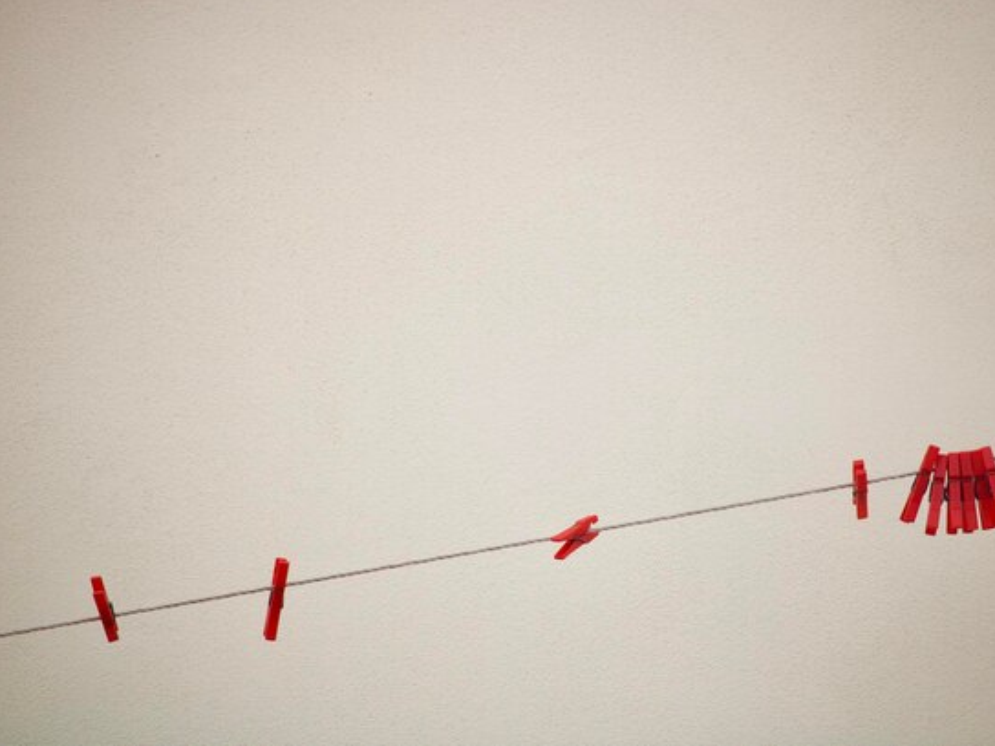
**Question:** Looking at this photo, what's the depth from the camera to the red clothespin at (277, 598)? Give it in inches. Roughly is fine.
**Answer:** 28 inches

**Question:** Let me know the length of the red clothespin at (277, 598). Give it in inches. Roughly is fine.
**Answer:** 3 inches

